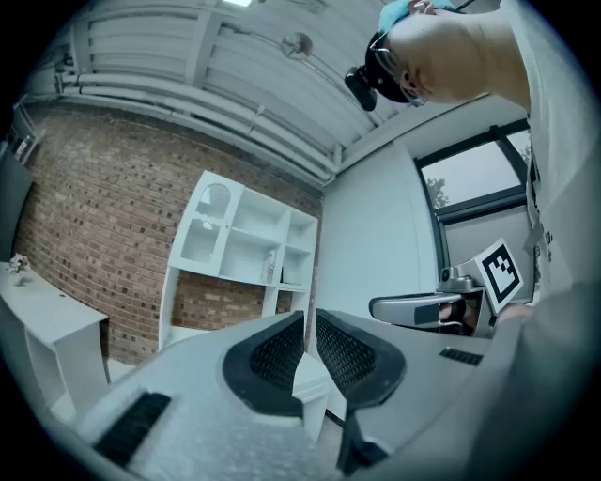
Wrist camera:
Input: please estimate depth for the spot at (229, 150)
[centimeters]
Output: 119.9 cm
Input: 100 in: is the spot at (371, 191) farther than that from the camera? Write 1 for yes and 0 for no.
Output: 0
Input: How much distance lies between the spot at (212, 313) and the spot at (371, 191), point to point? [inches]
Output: 68.3 in
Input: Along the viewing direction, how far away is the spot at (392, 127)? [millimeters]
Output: 1015 mm
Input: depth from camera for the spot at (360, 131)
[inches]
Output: 50.6 in
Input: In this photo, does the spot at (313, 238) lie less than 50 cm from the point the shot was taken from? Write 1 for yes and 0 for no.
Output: 0
